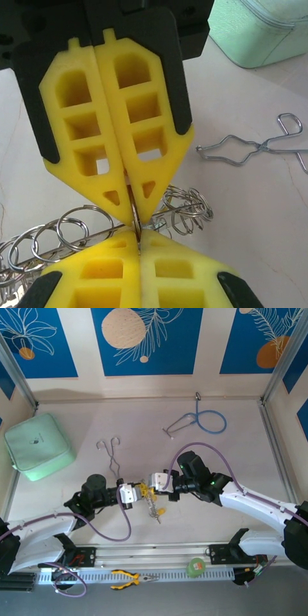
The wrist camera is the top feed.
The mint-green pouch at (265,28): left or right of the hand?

right

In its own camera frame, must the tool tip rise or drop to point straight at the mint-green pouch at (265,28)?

up

